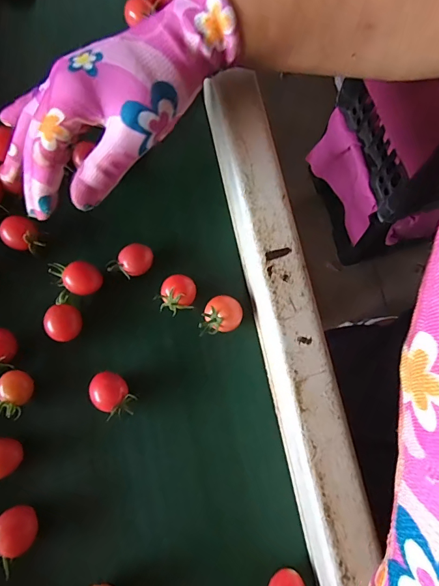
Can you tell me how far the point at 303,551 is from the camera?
26.6 centimetres

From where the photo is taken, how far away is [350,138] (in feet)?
2.35

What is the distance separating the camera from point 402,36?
260 mm

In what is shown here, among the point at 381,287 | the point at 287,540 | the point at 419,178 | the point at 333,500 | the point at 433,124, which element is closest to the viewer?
the point at 333,500

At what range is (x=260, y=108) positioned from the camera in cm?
29.8

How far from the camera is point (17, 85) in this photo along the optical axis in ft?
1.45

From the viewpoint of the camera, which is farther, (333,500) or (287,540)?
(287,540)

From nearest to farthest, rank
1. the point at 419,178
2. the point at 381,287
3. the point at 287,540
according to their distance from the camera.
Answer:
the point at 287,540 → the point at 419,178 → the point at 381,287

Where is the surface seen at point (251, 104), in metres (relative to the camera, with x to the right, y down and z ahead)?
(0.023, -0.138, 0.297)

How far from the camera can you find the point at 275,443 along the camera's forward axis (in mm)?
285

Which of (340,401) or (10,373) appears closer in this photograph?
(340,401)

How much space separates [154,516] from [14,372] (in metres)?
0.14

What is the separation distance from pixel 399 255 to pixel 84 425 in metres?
0.83

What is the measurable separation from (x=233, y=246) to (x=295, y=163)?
607 mm

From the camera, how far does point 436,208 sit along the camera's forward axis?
26.09 inches

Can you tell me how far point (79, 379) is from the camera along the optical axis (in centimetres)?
29.4

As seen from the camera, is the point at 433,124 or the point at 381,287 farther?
the point at 381,287

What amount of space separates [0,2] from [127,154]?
30.5 cm

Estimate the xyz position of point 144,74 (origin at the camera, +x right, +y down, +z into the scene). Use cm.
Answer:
(-4.2, -12.2, 22.6)

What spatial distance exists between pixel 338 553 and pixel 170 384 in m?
0.15

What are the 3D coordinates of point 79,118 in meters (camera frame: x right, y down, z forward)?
(-0.082, -0.100, 0.231)

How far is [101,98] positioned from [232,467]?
0.842 feet

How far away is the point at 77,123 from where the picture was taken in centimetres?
23.2
